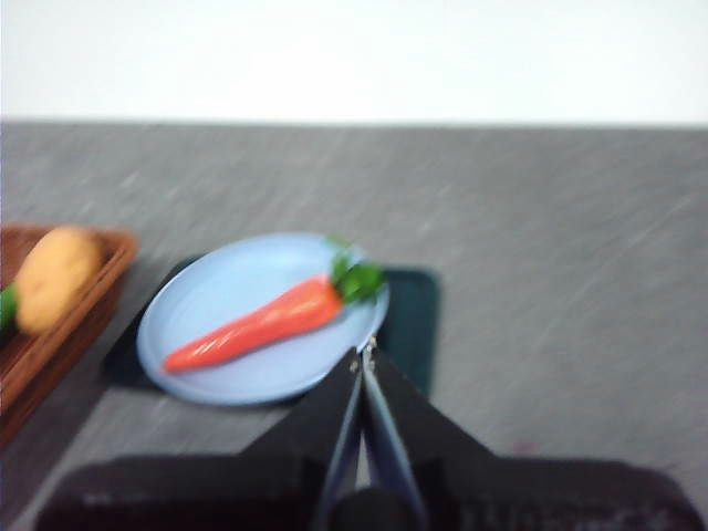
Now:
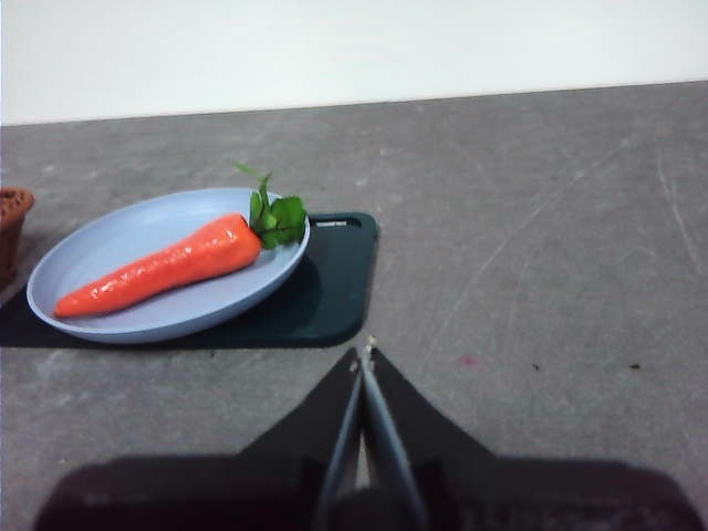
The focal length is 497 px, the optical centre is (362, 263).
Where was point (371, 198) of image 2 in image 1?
[434, 249]
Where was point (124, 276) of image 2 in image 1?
[221, 338]
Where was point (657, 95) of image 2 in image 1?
out of view
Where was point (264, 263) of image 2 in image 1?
[340, 320]
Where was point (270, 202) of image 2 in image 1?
[349, 268]
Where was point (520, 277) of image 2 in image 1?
[575, 358]
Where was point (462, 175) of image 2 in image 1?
[522, 228]
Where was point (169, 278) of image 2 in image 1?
[261, 337]
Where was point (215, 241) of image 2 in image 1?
[300, 307]
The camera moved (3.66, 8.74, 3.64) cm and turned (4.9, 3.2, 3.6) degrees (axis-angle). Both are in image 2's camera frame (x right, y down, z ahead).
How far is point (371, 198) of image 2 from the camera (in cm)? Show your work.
In image 1: (434, 249)
Lens distortion: small
Corrected for the turn = (434, 249) rotated by (-4.9, -3.2, -3.6) degrees = (406, 288)
Shift in y = 288 - 198 = 90 px
Pixels from centre = 288 - 263 = 25 px
Depth = (focal length × move down - pixels from centre × move ahead) / shift = (497 × 8.74 - 25 × 3.64) / 90 = (4343.78 - 91) / 90 = 4252.78 / 90 = 47.3 cm
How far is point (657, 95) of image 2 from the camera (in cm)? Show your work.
In image 1: out of view, so can't triangulate
Depth ≈ 64.0 cm
